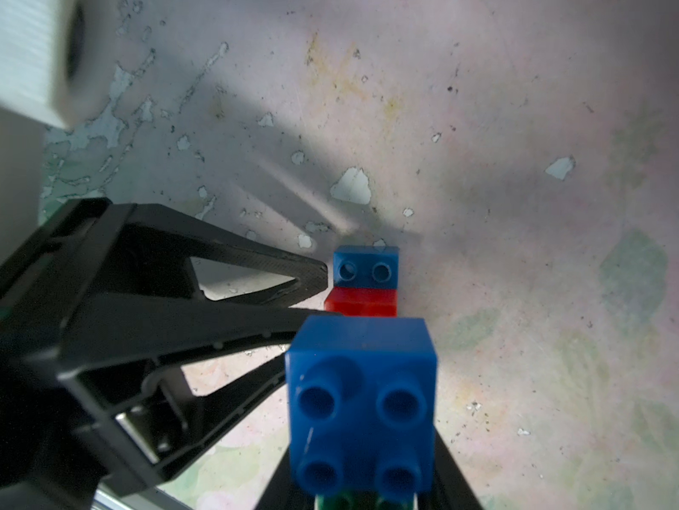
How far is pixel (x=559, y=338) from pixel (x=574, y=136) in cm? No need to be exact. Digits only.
10
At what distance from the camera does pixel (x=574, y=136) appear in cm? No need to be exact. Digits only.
13
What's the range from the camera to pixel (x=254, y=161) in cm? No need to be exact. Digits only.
16
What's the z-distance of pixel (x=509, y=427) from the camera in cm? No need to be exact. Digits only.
16
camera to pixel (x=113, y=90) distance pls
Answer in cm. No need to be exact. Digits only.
17
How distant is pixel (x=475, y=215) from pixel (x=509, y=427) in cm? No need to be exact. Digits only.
12
